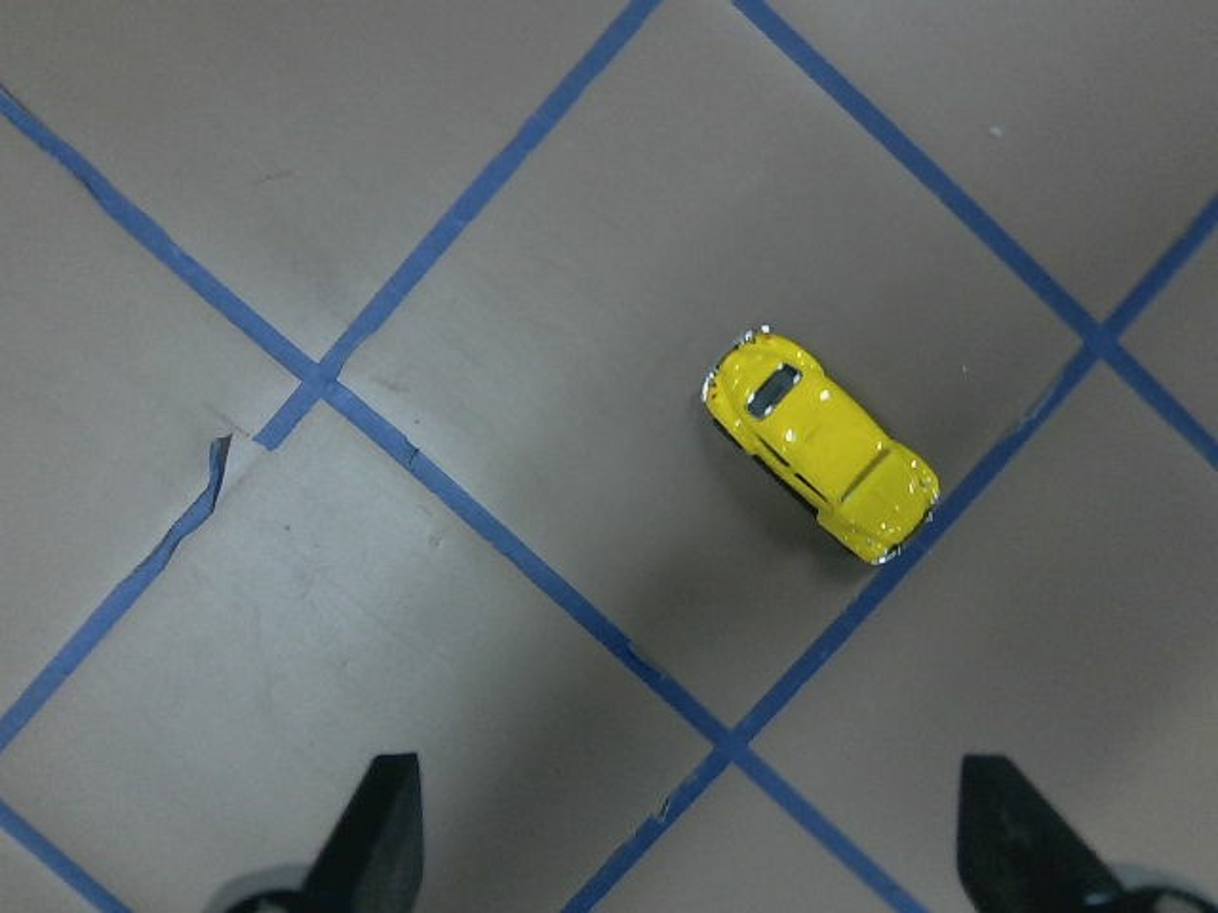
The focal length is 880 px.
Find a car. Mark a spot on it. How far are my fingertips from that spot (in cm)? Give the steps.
Where the fingertips would meet: pixel (682, 776), depth ≈ 16.0 cm
Car: pixel (771, 398), depth ≈ 35.7 cm
Forward = object depth − fingertip depth = 35.7 − 16.0 = 19.7 cm
Right of the fingertips ≈ 5.1 cm
Down from the fingertips ≈ -8.2 cm
Total distance = √(forward² + right² + down²) = √(19.7² + 5.1² + (-8.2)²) = 21.9 cm
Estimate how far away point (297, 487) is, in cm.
38.5
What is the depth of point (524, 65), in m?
0.375
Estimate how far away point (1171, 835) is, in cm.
40.7
